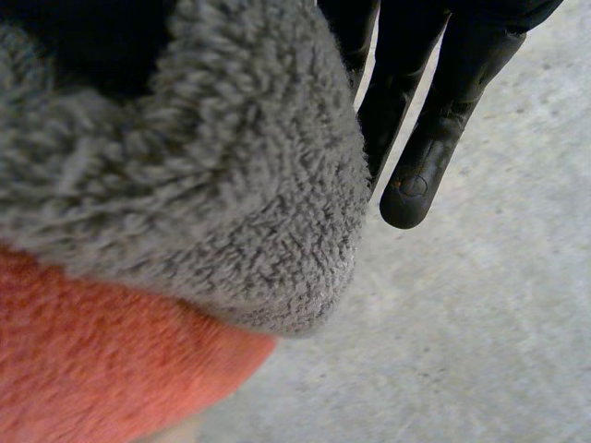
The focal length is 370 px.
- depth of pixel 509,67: 511 millimeters.
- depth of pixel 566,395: 558 millimeters.
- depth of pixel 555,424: 561 millimeters.
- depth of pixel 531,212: 530 millimeters.
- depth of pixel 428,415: 547 millimeters.
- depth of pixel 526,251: 534 millimeters.
